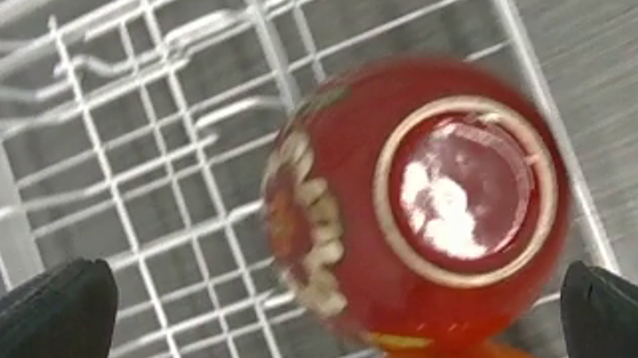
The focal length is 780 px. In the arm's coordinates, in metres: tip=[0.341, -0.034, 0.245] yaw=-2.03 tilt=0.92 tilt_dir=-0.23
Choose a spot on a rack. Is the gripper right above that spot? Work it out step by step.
Rack: pixel (154, 154)
Going straight down, the gripper lands at: (424, 241)
Error right in the image ≈ -0.153 m
Error up in the image ≈ 0.032 m
Image right, in the arm's axes = (cos(yaw), sin(yaw)) = (cos(-2.03), sin(-2.03)) = (-0.443, -0.896)
Image up, in the arm's axes = (-sin(yaw), cos(yaw)) = (0.896, -0.443)
Move = error right * image right + error up * image up = -0.153 * (-0.443, -0.896) + 0.032 * (0.896, -0.443) = (0.096, 0.123) m
Goal = tip + move = (0.341, -0.034) + (0.096, 0.123) = (0.437, 0.089) m
Length of the move = sqrt(0.096^2 + 0.123^2) = 0.156 m
Lined up (within 0.02 m)? 0.156 >= 0.02, so no
